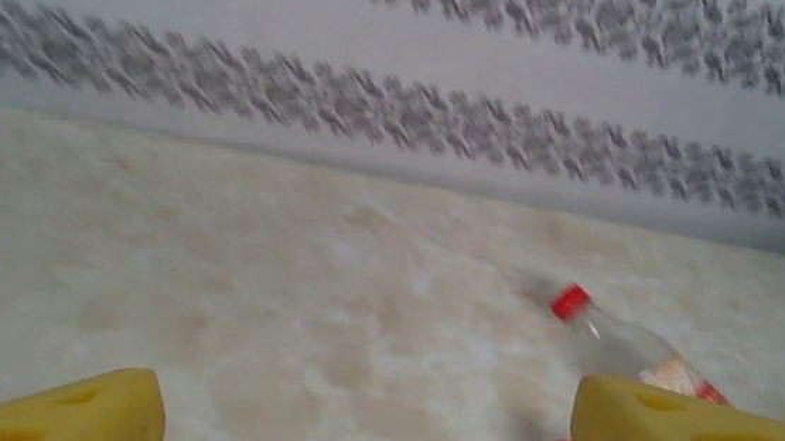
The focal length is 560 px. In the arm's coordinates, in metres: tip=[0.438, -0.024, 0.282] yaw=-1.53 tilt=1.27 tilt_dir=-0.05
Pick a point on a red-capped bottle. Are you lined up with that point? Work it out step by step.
Red-capped bottle: at (621, 345)
Spot straight below the gripper: below the picture
Offset right in the picture ≈ 0.283 m
Offset up in the picture ≈ 0.197 m
Picture right, in the arm's axes = (cos(yaw), sin(yaw)) = (cos(-1.53), sin(-1.53)) = (0.041, -0.999)
Picture up, in the arm's axes = (-sin(yaw), cos(yaw)) = (0.999, 0.041)
Move = offset right × picture right + offset up × picture up = 0.283 × (0.041, -0.999) + 0.197 × (0.999, 0.041) = (0.208, -0.275) m
Target = tip + move = (0.438, -0.024) + (0.208, -0.275) = (0.646, -0.299) m
Length of the move = √(0.208² + (-0.275)²) = 0.345 m
Lined up (within 0.02 m)? 0.345 ≥ 0.02, so no
